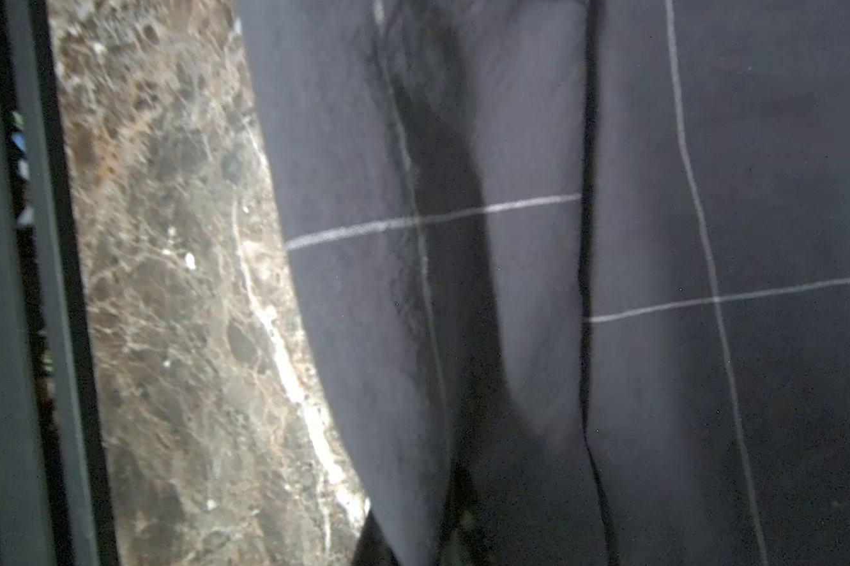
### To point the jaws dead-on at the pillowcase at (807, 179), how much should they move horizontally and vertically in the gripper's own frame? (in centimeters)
right: 10.3 cm / up: 5.0 cm

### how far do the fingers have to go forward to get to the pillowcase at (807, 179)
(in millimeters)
47 mm

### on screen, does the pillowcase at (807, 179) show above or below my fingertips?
above

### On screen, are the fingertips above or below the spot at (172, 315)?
below

